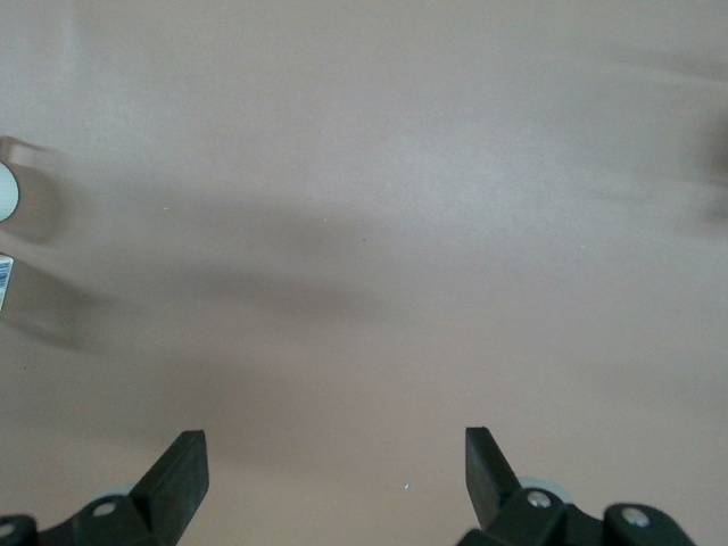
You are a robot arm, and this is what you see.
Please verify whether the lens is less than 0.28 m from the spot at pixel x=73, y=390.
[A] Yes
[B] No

B

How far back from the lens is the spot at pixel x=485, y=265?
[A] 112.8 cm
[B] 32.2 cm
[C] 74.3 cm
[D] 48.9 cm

D

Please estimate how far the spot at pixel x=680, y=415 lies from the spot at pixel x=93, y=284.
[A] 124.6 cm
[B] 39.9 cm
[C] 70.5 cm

C

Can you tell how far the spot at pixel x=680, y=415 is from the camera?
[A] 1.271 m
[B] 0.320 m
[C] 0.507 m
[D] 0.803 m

C

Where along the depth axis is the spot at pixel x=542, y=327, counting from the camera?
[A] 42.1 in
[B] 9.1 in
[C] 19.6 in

C

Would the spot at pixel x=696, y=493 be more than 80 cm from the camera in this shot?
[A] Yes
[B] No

B

